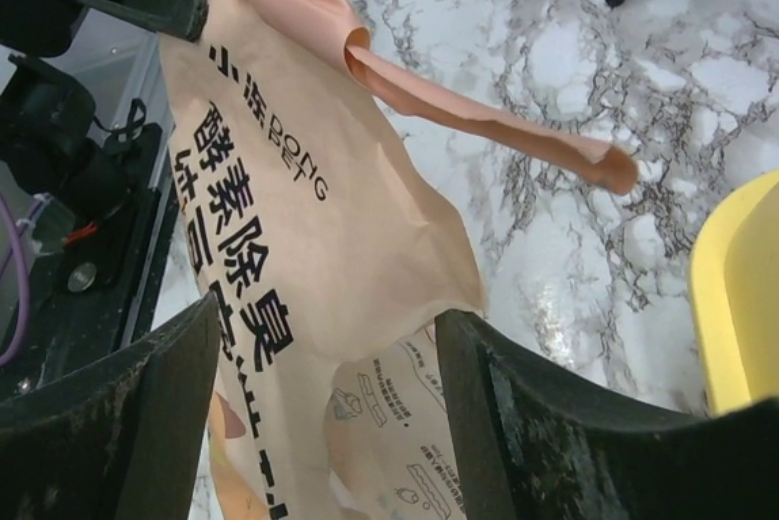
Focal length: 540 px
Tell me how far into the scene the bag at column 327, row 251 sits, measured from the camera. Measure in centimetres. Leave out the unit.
15.4
